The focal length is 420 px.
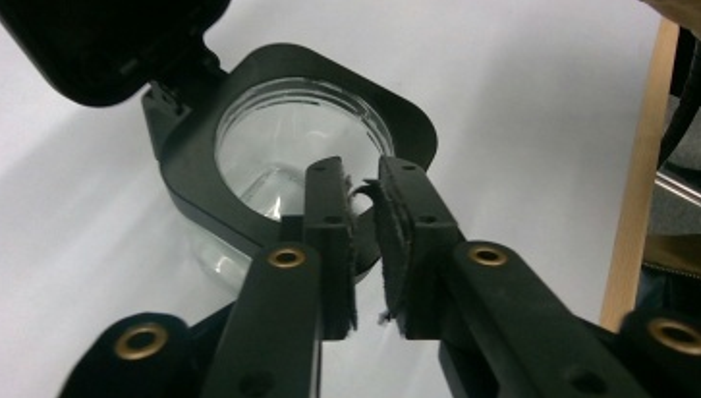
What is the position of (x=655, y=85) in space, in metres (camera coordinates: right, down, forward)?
(0.227, -0.084, 0.322)

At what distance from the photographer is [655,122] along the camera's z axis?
30.1cm

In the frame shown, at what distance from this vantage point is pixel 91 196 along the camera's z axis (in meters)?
0.196

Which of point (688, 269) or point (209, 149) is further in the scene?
point (688, 269)

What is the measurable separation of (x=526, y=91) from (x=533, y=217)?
100 mm

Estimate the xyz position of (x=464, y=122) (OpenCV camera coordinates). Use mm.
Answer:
(71, -48, 266)

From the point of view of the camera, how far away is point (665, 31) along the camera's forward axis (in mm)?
362

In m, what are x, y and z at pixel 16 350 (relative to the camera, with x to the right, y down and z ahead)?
(-0.133, 0.060, 0.159)

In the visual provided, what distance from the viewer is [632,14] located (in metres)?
0.367

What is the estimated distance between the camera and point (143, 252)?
188mm

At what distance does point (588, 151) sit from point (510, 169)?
0.200 ft

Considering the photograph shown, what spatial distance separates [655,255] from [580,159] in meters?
0.167

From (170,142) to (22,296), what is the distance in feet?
0.362

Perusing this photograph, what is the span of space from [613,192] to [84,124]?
305mm

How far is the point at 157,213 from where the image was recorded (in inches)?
7.79

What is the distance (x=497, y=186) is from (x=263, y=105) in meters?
0.151

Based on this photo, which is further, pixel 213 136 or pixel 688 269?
pixel 688 269

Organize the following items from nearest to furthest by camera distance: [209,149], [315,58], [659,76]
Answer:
[209,149] → [315,58] → [659,76]

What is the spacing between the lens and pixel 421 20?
309 millimetres

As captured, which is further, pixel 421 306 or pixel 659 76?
pixel 659 76

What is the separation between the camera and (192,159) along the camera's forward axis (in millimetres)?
124

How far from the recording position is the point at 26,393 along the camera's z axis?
0.501 ft

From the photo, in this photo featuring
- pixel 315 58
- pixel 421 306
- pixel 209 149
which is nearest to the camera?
pixel 421 306
